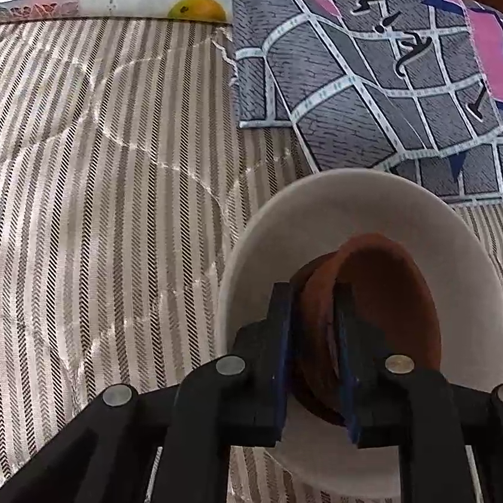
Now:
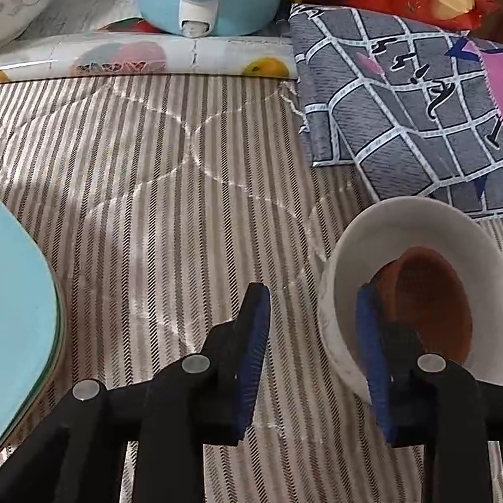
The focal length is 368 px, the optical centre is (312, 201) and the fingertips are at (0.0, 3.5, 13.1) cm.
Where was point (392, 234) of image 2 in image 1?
[331, 217]
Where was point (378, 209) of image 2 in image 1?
[314, 183]
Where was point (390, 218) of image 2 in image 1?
[329, 195]
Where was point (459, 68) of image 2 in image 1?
[437, 20]
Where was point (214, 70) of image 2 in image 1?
[137, 12]
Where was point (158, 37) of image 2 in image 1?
out of view
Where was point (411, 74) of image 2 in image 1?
[377, 21]
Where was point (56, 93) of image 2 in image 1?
out of view
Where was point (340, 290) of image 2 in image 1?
[246, 289]
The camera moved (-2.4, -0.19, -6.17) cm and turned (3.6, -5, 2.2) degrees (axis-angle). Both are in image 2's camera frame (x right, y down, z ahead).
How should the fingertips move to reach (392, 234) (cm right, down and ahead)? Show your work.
In image 1: (331, 217)
Lens distortion: small
Corrected for the turn = (331, 217) rotated by (-3.6, 5, -2.2) degrees = (365, 239)
Disparity in x = 365 - 392 = -27 px
Pixels from centre = 365 - 312 = 53 px
Depth = (focal length × move right - pixels from centre × move ahead) / disparity = (368 × (-2.4) - 53 × (-6.17)) / (-27) = (-883.2 - (-327.01)) / (-27) = -556.19 / (-27) = 20.6 cm
Right of the camera = (x - centre x) × depth / focal length = (392 - 312) × 20.6 / 368 = 4.5 cm
Down from the camera = (y - centre y) × depth / focal length = (234 - 201) × 20.6 / 368 = 1.8 cm
Offset = (right, down, depth) - fingertips = (4.5, 1.8, 20.6) - (0.0, 3.5, 13.1) = (4.5, -1.7, 7.5) cm
Would the fingertips close on that exact spot? no
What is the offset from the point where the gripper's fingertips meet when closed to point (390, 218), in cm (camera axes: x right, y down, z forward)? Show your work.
In image 1: (329, 195)
Lens distortion: small
Corrected for the turn = (329, 195) rotated by (-3.6, 5, -2.2) degrees = (362, 217)
Disparity in x = 362 - 390 = -28 px
Pixels from centre = 362 - 312 = 50 px
Depth = (focal length × move right - pixels from centre × move ahead) / disparity = (368 × (-2.4) - 50 × (-6.17)) / (-28) = (-883.2 - (-308.5)) / (-28) = -574.7 / (-28) = 20.5 cm
Right of the camera = (x - centre x) × depth / focal length = (390 - 312) × 20.5 / 368 = 4.3 cm
Down from the camera = (y - centre y) × depth / focal length = (218 - 201) × 20.5 / 368 = 0.9 cm
Offset = (right, down, depth) - fingertips = (4.3, 0.9, 20.5) - (0.0, 3.5, 13.1) = (4.3, -2.6, 7.4) cm
Would the fingertips close on that exact spot? no
